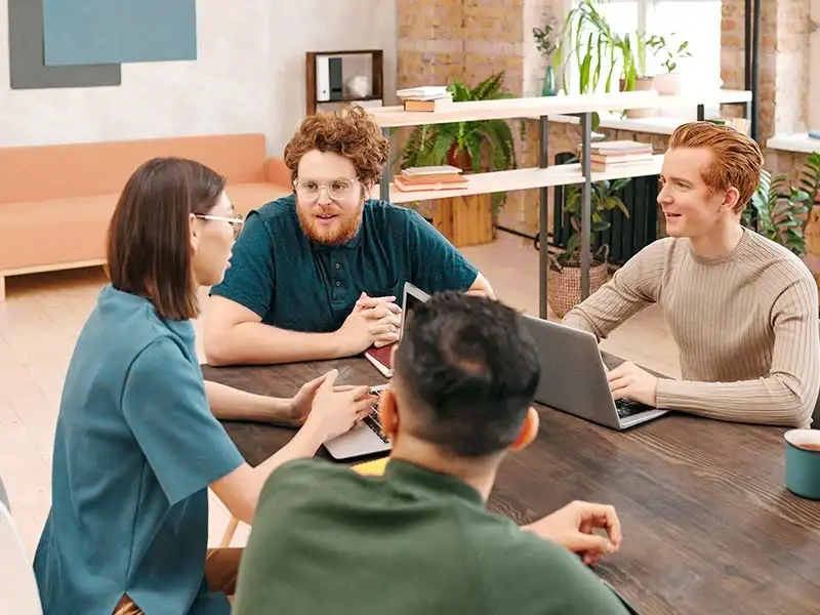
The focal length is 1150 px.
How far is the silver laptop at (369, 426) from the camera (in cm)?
213.9
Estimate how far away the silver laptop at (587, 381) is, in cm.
219.3
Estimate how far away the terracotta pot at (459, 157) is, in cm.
727.7
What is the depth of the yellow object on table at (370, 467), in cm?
200.8
